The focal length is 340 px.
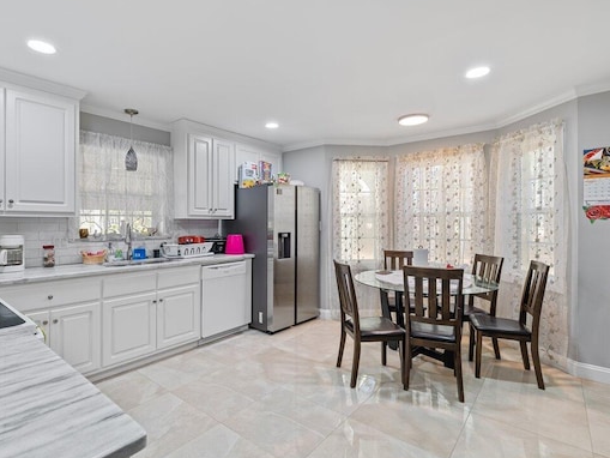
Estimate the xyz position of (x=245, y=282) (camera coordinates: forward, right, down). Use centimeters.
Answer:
(396, -72, 62)

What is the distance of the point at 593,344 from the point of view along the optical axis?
303cm

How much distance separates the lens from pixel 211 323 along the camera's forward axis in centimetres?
355

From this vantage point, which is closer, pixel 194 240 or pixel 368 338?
pixel 368 338

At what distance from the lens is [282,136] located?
4.44 m

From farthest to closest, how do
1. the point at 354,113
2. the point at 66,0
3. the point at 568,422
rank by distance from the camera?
the point at 354,113
the point at 568,422
the point at 66,0

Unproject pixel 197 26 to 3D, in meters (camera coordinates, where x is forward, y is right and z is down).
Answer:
(1.92, -0.63, -1.17)

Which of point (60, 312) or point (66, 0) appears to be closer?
point (66, 0)

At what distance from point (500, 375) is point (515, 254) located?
1.28 meters

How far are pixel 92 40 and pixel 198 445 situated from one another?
2.51 metres

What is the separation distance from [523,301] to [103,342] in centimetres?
349

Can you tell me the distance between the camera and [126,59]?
2251mm

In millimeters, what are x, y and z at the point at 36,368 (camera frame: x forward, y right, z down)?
(816, -684, 355)

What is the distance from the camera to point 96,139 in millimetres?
3137

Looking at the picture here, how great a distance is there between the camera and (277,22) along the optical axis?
1.90 metres

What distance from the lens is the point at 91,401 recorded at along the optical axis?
672 millimetres

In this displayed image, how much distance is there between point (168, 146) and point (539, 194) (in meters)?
3.81

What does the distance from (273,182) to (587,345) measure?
3304 millimetres

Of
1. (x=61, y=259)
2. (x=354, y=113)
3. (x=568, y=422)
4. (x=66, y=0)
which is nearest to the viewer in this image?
(x=66, y=0)

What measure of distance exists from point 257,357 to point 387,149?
316cm

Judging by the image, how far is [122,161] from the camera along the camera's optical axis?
335cm

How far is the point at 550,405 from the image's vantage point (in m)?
2.58

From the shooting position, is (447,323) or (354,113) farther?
(354,113)
